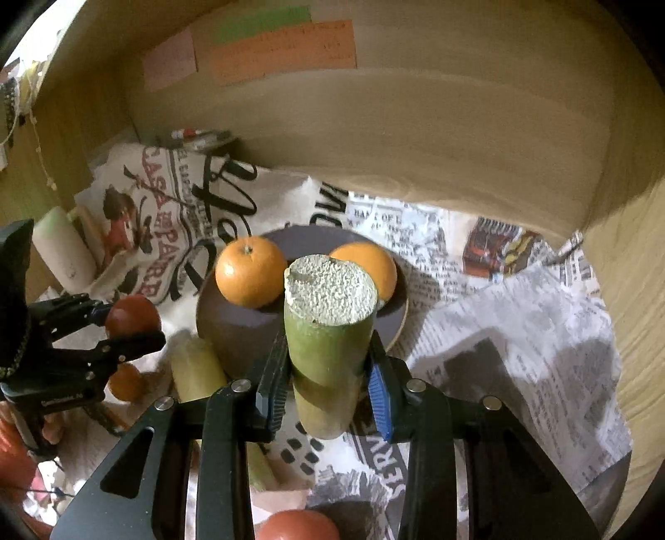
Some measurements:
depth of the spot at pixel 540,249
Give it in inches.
9.7 in
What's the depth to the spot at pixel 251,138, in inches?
12.5 in
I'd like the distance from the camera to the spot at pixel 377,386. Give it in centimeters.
8.3 cm
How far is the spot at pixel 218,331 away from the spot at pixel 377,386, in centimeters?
17.0 cm
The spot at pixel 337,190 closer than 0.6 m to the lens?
Yes
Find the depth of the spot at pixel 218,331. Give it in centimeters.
21.0 cm
